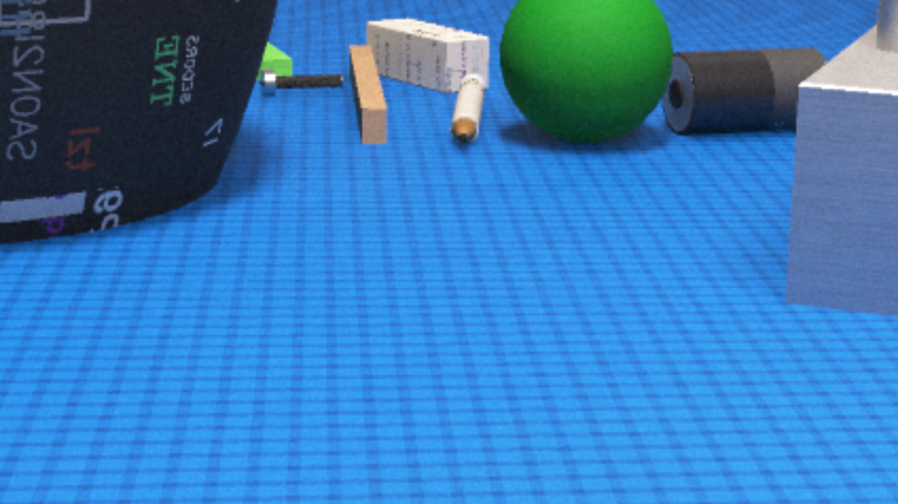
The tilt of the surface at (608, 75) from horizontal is 87°.
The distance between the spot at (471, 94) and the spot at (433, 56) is 6.5 cm.
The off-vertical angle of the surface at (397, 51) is 0°.
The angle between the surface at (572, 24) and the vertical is 29°.
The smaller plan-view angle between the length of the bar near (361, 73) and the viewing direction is 5°.
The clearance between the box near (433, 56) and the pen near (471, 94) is 1.0 cm.
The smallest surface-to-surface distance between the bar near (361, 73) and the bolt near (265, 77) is 0.4 cm.
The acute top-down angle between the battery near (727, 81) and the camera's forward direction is 72°.
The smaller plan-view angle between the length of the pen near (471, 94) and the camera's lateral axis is 87°.
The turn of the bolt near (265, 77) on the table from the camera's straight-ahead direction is 73°.
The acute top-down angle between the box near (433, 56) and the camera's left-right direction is 53°.
